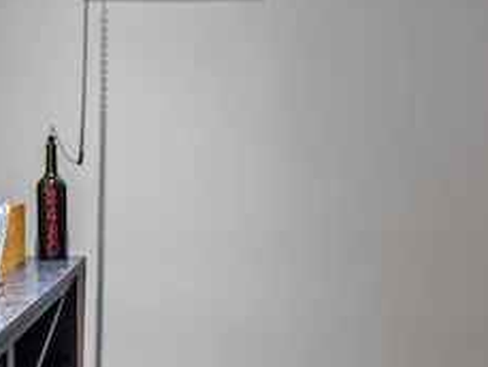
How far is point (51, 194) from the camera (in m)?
2.40
